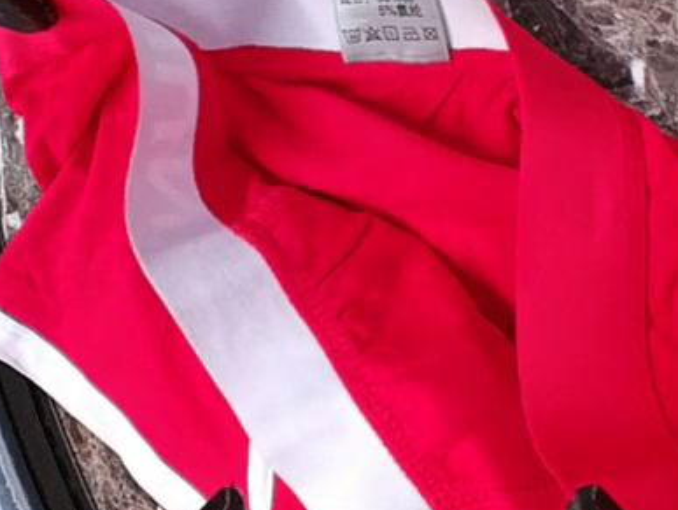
How much distance lies between pixel [312, 503] and pixel [586, 88], point to point in cm?
11.5
how far away is pixel [673, 360] from the camera in this shot
Report lengths in cm.
12.0
Where along the depth axis is pixel [281, 139], counting from the camera in cm?
16.7
Measure pixel [570, 389] to pixel [277, 41], straight line. Report lengths in cm.
12.8
Measure pixel [673, 360] to pixel [46, 286], straight line. Report lengths in cm.
19.9
How far back from the lens is pixel [570, 389] in cm?
12.0
Need to know the nearer one: pixel [277, 41] or pixel [46, 286].
pixel [277, 41]
Say the depth of pixel [312, 503]. Report lengths in cm.
13.4
